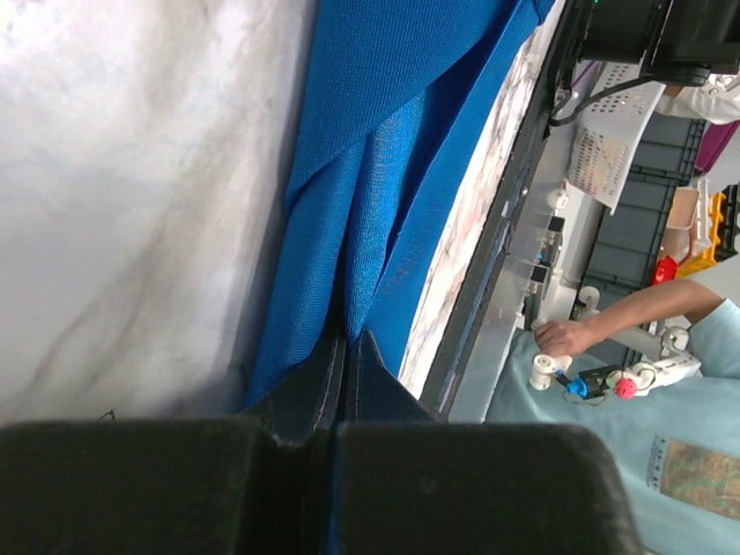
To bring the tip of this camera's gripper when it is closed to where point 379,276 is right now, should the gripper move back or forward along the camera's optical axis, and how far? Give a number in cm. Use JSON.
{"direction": "back", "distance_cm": 2.3}

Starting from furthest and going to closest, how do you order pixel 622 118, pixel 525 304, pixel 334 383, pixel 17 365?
1. pixel 525 304
2. pixel 622 118
3. pixel 334 383
4. pixel 17 365

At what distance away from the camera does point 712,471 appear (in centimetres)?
78.5

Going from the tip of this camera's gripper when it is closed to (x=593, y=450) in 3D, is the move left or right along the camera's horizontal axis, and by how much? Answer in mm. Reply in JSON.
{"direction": "right", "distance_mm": 23}

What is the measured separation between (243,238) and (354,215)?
0.03 metres

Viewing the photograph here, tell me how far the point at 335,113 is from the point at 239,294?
46 millimetres

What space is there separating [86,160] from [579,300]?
1.19 m

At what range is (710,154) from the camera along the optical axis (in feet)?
7.47

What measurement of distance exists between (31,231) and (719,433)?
1022 millimetres

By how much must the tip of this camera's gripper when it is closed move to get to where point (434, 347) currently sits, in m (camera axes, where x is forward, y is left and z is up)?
(0.159, -0.048, -0.025)

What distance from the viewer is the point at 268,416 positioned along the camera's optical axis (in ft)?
0.25

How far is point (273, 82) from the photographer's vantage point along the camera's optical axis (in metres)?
0.09

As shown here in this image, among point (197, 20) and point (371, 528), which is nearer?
point (371, 528)

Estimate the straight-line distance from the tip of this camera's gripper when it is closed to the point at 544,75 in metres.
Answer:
0.35

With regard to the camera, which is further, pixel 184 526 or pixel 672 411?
pixel 672 411

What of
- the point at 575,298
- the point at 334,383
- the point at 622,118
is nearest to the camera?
the point at 334,383

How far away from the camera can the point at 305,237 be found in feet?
0.34

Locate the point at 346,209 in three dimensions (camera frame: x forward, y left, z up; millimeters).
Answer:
(106, 6, 17)

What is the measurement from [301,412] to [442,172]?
9.4 cm

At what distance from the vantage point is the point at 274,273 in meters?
0.11

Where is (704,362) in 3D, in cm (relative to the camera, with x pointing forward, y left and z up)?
(85.1, -63.0, -15.1)

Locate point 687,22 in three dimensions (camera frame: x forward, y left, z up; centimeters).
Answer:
(38.6, -27.0, 22.4)

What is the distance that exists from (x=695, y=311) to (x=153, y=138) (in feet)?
3.30

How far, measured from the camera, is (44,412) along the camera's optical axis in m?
0.07

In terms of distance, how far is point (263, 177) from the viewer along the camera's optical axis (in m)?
0.10

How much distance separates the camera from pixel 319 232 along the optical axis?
10.2 centimetres
